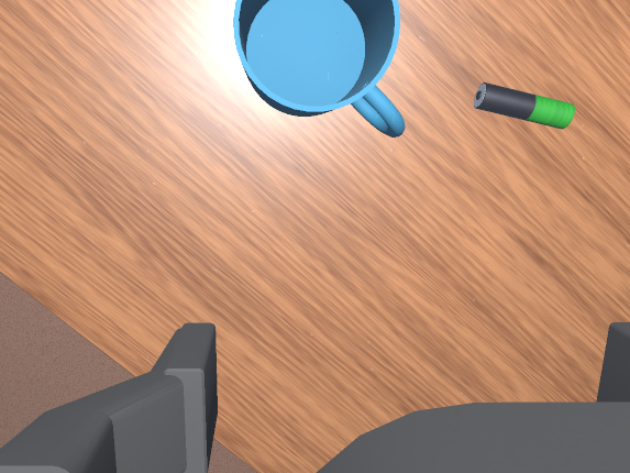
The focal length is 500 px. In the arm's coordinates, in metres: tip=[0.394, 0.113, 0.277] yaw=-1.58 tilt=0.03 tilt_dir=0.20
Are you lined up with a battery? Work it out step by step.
Battery: pixel (523, 106)
Where the gripper would land: (317, 212)
Gap right in the image ≈ 0.139 m
Gap up in the image ≈ 0.078 m
Image right, in the arm's axes = (cos(yaw), sin(yaw)) = (cos(-1.58), sin(-1.58)) = (-0.009, -1.000)
Image up, in the arm's axes = (-sin(yaw), cos(yaw)) = (1.000, -0.009)
Move = gap right · image right + gap up · image up = 0.139 · (-0.009, -1.000) + 0.078 · (1.000, -0.009) = (0.077, -0.140) m
Target = tip + move = (0.394, 0.113) + (0.077, -0.140) = (0.471, -0.027) m
Length of the move = √(0.077² + (-0.140)²) = 0.160 m
Lined up (within 0.02 m)? 0.160 ≥ 0.02, so no
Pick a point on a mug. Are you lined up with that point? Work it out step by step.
Mug: pixel (320, 42)
Where the gripper would land: (317, 212)
Gap right in the image ≈ -0.001 m
Gap up in the image ≈ 0.121 m
Image right, in the arm's axes = (cos(yaw), sin(yaw)) = (cos(-1.58), sin(-1.58)) = (-0.009, -1.000)
Image up, in the arm's axes = (-sin(yaw), cos(yaw)) = (1.000, -0.009)
Move = gap right · image right + gap up · image up = -0.001 · (-0.009, -1.000) + 0.121 · (1.000, -0.009) = (0.121, 0.000) m
Target = tip + move = (0.394, 0.113) + (0.121, 0.000) = (0.515, 0.113) m
Length of the move = √(0.121² + 0.000²) = 0.121 m
Lined up (within 0.02 m)? 0.121 ≥ 0.02, so no
